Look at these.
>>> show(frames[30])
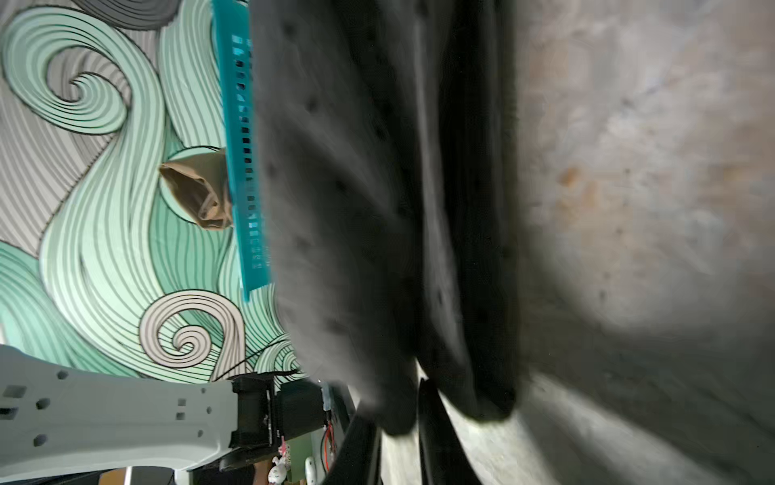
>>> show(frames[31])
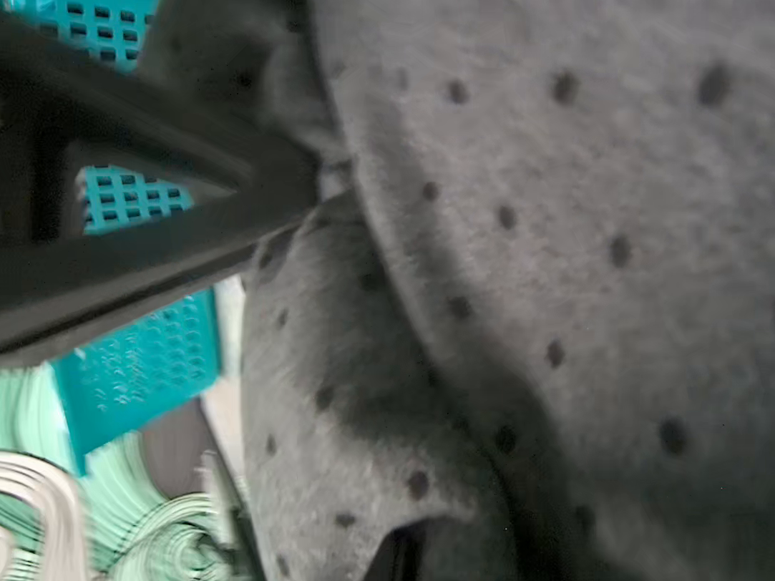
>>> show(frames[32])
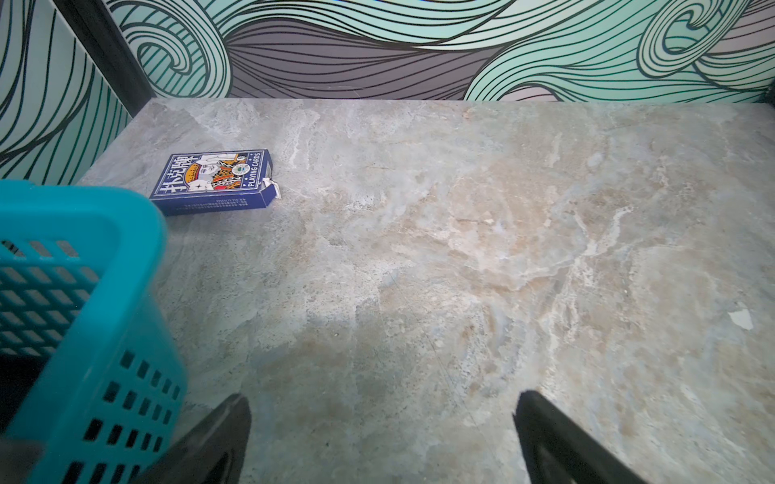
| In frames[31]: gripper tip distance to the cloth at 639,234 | 71 millimeters. |
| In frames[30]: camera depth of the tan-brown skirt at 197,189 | 335 millimeters. |
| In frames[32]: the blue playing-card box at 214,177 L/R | Left. |
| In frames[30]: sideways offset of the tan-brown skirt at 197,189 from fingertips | Left 244 millimeters. |
